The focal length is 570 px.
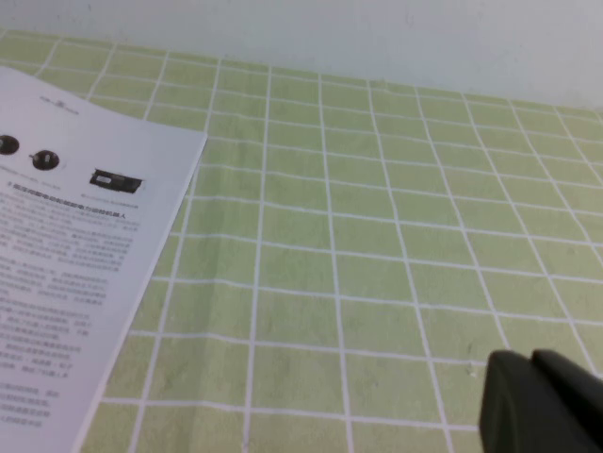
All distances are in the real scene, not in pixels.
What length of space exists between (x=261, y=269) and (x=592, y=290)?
0.221 metres

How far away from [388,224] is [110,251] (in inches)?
7.29

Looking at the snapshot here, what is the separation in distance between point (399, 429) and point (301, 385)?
0.052m

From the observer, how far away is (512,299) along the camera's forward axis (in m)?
0.362

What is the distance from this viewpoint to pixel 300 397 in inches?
11.07

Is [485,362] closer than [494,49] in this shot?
Yes

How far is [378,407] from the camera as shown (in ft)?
0.935

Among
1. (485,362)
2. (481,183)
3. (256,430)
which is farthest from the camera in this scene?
(481,183)

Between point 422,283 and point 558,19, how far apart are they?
327mm

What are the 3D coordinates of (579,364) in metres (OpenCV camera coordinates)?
(0.161, 0.072, 0.331)

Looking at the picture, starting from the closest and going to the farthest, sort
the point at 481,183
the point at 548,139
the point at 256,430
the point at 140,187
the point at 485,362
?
the point at 256,430
the point at 485,362
the point at 140,187
the point at 481,183
the point at 548,139

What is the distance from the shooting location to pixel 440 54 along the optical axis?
0.552 meters

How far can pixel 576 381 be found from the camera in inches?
3.91

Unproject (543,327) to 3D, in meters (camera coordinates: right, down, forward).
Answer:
(0.147, 0.054, 0.348)

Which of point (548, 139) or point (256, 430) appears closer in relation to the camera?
point (256, 430)

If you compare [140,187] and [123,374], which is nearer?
[123,374]

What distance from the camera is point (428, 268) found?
37.1 cm

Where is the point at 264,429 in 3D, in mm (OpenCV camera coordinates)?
(-16, 88, 265)

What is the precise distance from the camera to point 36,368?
0.269 m

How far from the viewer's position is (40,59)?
1.615ft

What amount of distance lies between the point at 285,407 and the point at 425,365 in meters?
0.084

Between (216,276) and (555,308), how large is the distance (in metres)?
0.213

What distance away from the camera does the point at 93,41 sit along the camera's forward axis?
0.534 m
